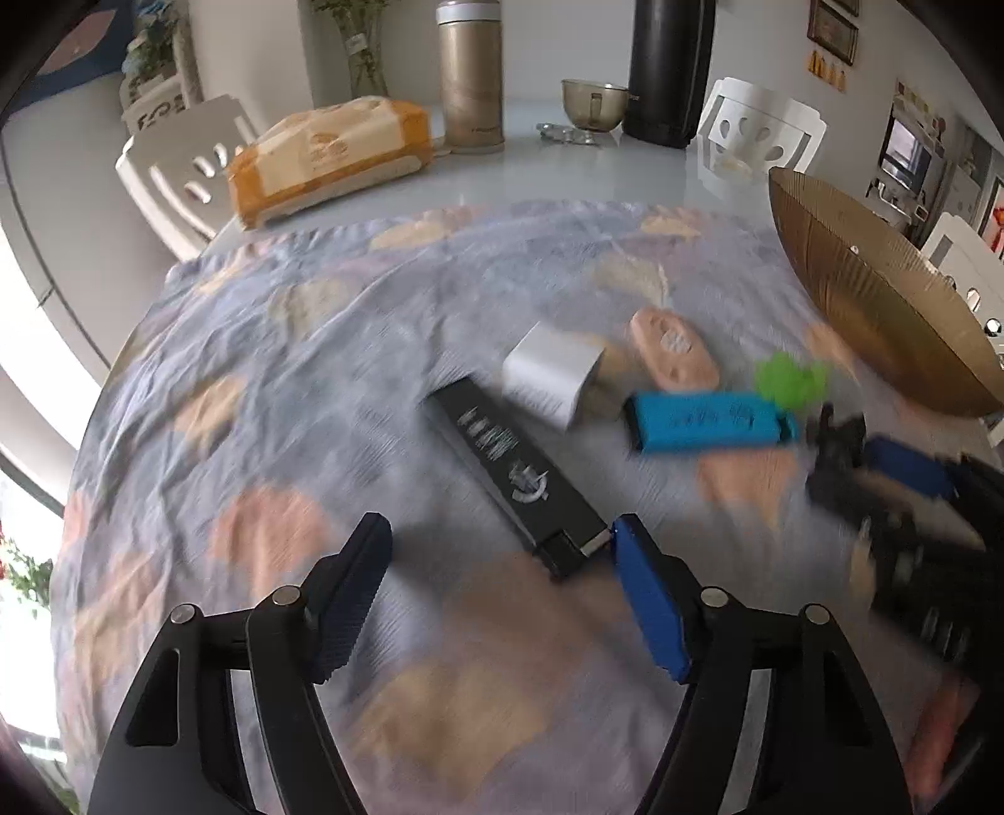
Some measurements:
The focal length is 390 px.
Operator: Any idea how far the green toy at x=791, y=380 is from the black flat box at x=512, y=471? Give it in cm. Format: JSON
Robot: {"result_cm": 11.8}
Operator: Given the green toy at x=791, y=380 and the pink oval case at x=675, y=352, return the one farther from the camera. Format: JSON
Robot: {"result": "pink oval case"}
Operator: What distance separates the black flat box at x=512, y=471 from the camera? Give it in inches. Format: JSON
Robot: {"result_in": 4.9}
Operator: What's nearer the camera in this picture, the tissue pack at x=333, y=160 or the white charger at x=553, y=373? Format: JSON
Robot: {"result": "white charger"}
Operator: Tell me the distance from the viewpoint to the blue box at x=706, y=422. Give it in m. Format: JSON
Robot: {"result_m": 0.135}
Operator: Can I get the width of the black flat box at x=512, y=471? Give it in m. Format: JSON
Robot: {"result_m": 0.023}
